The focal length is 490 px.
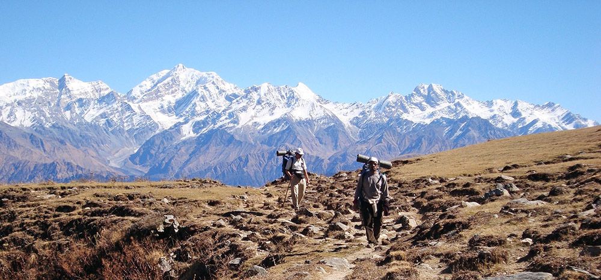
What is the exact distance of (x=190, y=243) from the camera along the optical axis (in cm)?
1988

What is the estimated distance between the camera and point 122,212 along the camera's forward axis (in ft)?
84.9

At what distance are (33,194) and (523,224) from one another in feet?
93.2

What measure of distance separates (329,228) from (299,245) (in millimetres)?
2260

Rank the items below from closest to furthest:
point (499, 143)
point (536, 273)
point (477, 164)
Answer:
point (536, 273) → point (477, 164) → point (499, 143)

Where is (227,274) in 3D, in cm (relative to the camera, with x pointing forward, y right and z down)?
(1631, -241, 443)

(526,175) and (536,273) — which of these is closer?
(536,273)

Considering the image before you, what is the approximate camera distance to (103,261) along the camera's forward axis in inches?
730

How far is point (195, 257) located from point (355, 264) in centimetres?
670

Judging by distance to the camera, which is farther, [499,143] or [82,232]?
[499,143]

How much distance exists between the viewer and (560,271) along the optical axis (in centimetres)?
1122

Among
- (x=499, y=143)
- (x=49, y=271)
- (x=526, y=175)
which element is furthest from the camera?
(x=499, y=143)

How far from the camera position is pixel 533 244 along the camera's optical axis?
13938 millimetres

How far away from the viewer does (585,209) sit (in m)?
16.9

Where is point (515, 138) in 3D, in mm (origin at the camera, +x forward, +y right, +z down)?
(63875, 27799, -233)

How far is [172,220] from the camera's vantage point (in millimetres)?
21938

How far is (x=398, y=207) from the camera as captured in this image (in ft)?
85.1

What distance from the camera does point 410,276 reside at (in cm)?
1249

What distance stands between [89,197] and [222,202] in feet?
27.9

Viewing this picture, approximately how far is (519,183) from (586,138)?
27015 millimetres

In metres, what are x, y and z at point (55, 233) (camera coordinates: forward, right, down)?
(24.38, -12.09, 4.60)

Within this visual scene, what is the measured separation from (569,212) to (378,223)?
6.51m
